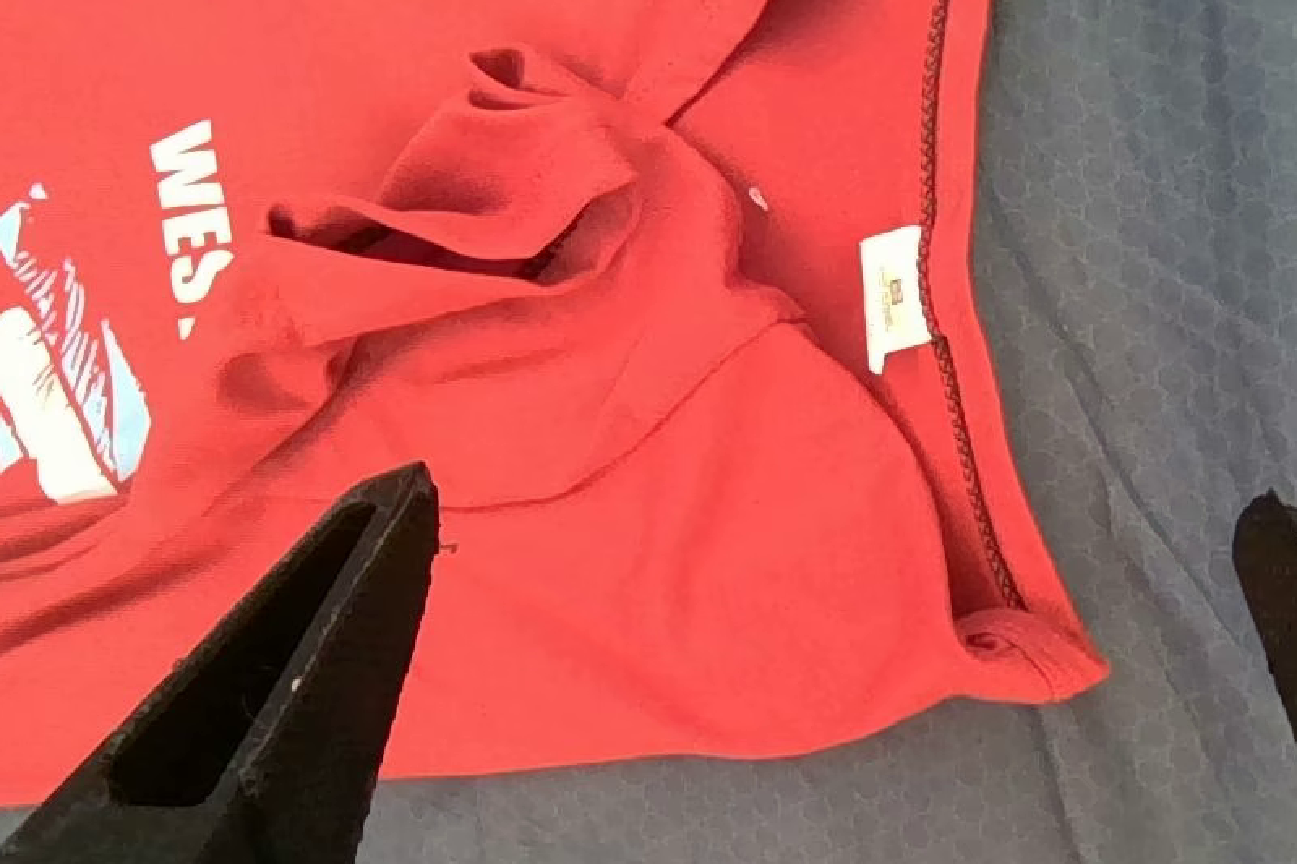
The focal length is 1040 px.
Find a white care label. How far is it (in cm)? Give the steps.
Location: (894, 315)
Endpoints: (887, 233), (899, 349)
Size in pixels = √((899 − 887)² + (349 − 233)²) = 117 px
Real size ≈ 2.5 cm
Distance = focal length × real size ÷ size in pixels = 1040 × 2.5 ÷ 117 = 22.2 cm
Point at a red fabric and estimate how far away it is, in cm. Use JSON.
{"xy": [511, 303], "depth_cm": 26.1}
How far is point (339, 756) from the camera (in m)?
0.09
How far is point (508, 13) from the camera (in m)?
0.25
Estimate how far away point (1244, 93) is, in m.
0.21
